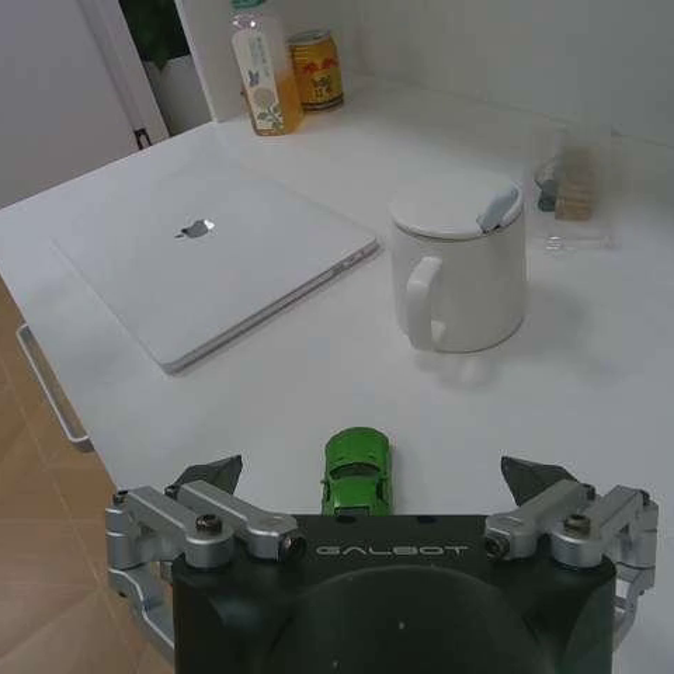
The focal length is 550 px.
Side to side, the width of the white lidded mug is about 9cm.
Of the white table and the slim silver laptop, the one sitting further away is the slim silver laptop.
